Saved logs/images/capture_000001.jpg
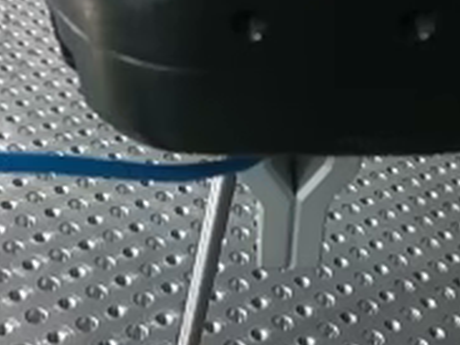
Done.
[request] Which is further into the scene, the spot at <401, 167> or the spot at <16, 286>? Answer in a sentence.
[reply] For the spot at <401, 167> versus the spot at <16, 286>, the deeper object is the spot at <401, 167>.
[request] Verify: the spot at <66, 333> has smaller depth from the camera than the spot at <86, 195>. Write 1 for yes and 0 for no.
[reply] 1
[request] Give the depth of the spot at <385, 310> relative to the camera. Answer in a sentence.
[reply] Seen from the camera, the spot at <385, 310> lies at a depth of 13.4 in.
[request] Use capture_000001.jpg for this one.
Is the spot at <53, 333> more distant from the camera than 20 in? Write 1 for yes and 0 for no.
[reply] 0
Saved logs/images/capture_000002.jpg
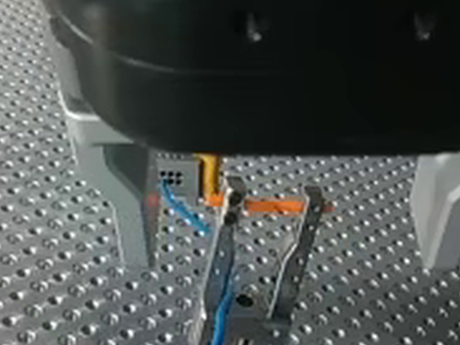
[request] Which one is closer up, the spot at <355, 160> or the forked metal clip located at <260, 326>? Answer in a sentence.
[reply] Of the forked metal clip located at <260, 326> and the spot at <355, 160>, the one nearer the lens is the forked metal clip located at <260, 326>.
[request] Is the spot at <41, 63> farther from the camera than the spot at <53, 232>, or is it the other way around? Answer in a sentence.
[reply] Between the spot at <41, 63> and the spot at <53, 232>, the more distant from the lens is the spot at <41, 63>.
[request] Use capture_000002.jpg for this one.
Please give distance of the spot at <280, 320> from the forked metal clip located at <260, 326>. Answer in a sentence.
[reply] Measured in 3D, the distance from the spot at <280, 320> to the forked metal clip located at <260, 326> is 0.3 in.
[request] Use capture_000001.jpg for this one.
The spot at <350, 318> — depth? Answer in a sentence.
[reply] The camera depth at the spot at <350, 318> is 13.1 in.
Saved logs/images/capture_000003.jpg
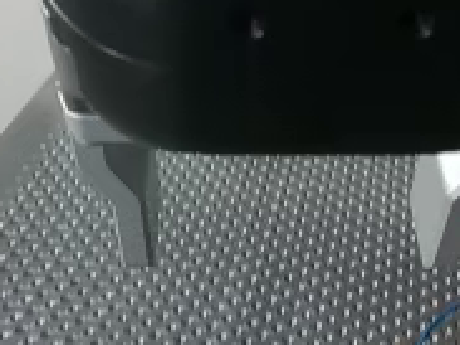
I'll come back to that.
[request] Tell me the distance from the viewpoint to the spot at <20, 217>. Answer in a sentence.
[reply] The spot at <20, 217> lies at roughly 26.9 in from the camera.
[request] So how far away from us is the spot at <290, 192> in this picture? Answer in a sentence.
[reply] The camera sees the spot at <290, 192> at a depth of 28.9 in.
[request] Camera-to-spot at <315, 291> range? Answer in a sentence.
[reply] The estimated depth of the spot at <315, 291> from the camera is 24.6 in.
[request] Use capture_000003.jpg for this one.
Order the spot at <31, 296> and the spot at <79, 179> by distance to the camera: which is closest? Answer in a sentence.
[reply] Of the spot at <31, 296> and the spot at <79, 179>, the camera is closer to the spot at <31, 296>.
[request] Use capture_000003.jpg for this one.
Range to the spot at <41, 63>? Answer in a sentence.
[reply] Looking through the camera, the spot at <41, 63> is about 69.5 in away.
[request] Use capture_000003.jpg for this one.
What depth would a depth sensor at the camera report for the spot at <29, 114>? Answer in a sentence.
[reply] The distance from the camera to the spot at <29, 114> is 32.5 in.
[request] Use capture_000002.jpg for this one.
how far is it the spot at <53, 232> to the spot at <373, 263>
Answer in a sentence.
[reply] The Euclidean distance from the spot at <53, 232> to the spot at <373, 263> measures 8.1 in.
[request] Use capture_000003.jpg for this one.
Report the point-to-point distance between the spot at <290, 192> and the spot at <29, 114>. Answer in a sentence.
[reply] Measured point to point, the spot at <290, 192> and the spot at <29, 114> are 11.8 in apart.
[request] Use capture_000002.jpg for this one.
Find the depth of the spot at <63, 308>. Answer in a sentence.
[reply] The photo places the spot at <63, 308> at a depth of 15.9 in.
